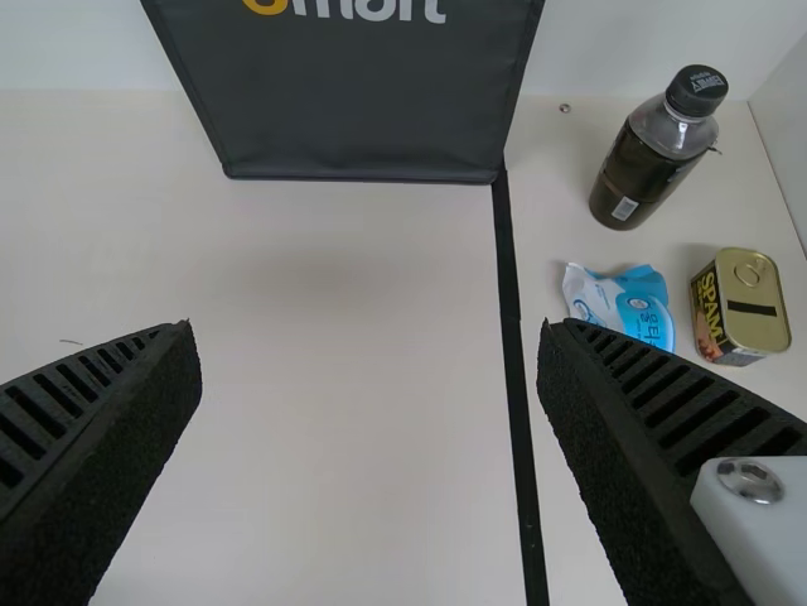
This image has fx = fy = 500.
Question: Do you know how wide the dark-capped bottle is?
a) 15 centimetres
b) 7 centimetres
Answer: b

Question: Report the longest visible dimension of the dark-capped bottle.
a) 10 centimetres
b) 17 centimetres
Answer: b

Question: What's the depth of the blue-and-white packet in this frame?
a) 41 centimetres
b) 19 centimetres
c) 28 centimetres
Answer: a

